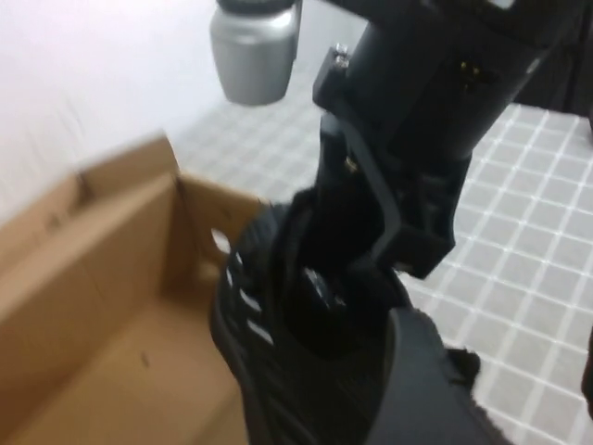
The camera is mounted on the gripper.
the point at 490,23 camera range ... 6.8 inches.
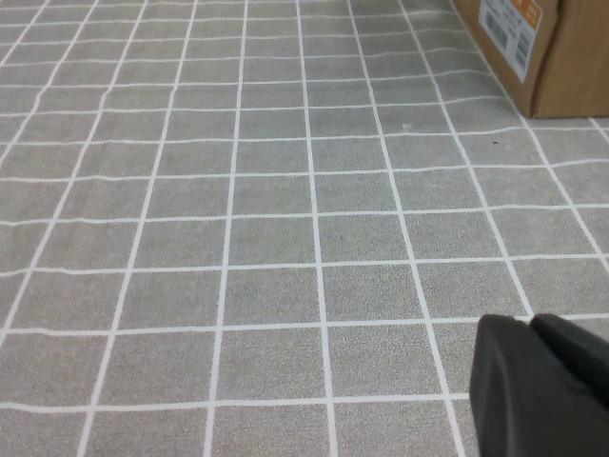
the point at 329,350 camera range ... 10.2 inches.
